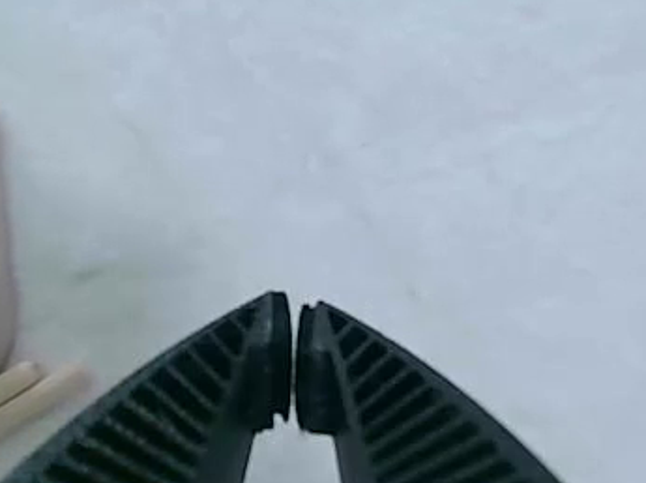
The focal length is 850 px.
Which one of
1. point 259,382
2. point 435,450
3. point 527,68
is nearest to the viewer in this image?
point 435,450

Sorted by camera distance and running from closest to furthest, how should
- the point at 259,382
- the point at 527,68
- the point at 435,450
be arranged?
1. the point at 435,450
2. the point at 259,382
3. the point at 527,68

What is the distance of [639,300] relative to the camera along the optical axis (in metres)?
0.179

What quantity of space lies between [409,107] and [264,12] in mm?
37

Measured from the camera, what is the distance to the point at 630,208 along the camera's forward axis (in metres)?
0.178

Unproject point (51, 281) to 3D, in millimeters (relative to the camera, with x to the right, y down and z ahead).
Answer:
(-60, 9, 190)

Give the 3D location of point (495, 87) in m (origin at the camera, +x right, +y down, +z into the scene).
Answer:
(0.036, -0.033, 0.178)

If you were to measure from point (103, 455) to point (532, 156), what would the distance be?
0.114 meters

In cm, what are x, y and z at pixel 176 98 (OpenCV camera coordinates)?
(-3.2, -3.1, 18.4)

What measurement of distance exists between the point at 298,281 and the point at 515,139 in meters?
0.055

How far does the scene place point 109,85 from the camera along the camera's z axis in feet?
0.608

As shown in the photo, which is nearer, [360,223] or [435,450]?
[435,450]

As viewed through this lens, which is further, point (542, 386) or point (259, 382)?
point (542, 386)

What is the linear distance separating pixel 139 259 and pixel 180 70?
0.042 meters

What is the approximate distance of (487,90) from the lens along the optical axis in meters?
0.178

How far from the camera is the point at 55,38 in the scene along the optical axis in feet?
0.609

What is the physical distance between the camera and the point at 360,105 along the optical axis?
7.12 inches

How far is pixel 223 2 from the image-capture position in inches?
7.16

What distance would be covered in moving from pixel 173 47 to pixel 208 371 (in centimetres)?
9.1

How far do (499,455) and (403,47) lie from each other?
103 mm

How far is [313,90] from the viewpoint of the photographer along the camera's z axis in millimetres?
181

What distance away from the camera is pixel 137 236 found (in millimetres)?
187
